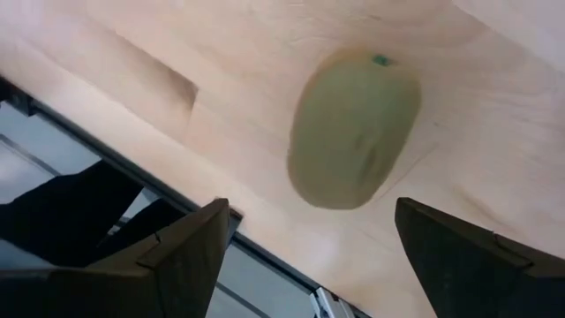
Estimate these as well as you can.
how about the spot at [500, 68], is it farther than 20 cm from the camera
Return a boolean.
False
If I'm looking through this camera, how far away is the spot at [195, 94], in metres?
Approx. 0.170 m
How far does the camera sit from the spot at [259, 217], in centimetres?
Approx. 20.6 cm
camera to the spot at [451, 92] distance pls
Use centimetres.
Approx. 12.0 cm
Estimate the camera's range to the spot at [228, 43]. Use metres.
Approx. 0.145 m
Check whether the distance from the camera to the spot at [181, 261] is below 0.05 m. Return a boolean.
False
